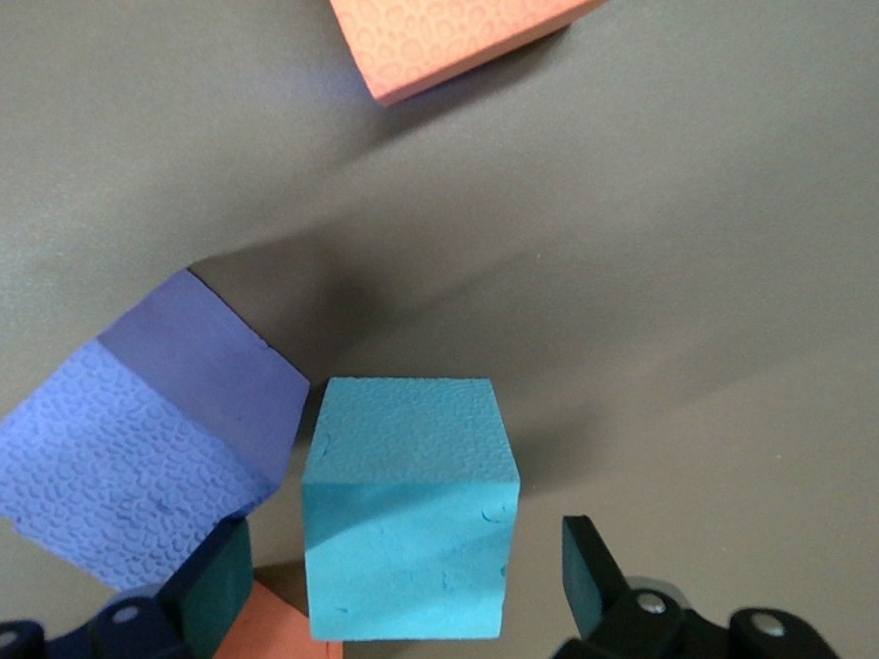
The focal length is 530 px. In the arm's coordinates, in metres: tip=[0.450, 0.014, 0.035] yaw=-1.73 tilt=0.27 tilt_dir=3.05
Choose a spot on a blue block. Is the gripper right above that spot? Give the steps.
Blue block: pixel (409, 481)
Spot straight below the gripper: (407, 525)
Gap right in the image: about 0.003 m
Gap up in the image: about 0.028 m
Image right, in the arm's axes = (cos(yaw), sin(yaw)) = (cos(-1.73), sin(-1.73)) = (-0.159, -0.987)
Image up, in the arm's axes = (-sin(yaw), cos(yaw)) = (0.987, -0.159)
Move = gap right * image right + gap up * image up = 0.003 * (-0.159, -0.987) + 0.028 * (0.987, -0.159) = (0.027, -0.007) m
Target = tip + move = (0.450, 0.014) + (0.027, -0.007) = (0.477, 0.007) m
Distance to move = sqrt(0.027^2 + (-0.007)^2) = 0.028 m
Lined up (within 0.02 m)? 0.028 >= 0.02, so no
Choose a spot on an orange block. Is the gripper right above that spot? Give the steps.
Orange block: pixel (269, 630)
Spot straight below the gripper: (407, 525)
Gap right in the image: about -0.060 m
Gap up in the image: about -0.078 m
Image right, in the arm's axes = (cos(yaw), sin(yaw)) = (cos(-1.73), sin(-1.73)) = (-0.159, -0.987)
Image up, in the arm's axes = (-sin(yaw), cos(yaw)) = (0.987, -0.159)
Move = gap right * image right + gap up * image up = -0.060 * (-0.159, -0.987) + (-0.078) * (0.987, -0.159) = (-0.067, 0.072) m
Target = tip + move = (0.450, 0.014) + (-0.067, 0.072) = (0.383, 0.086) m
Distance to move = sqrt((-0.067)^2 + 0.072^2) = 0.098 m
Lined up (within 0.02 m)? 0.098 >= 0.02, so no
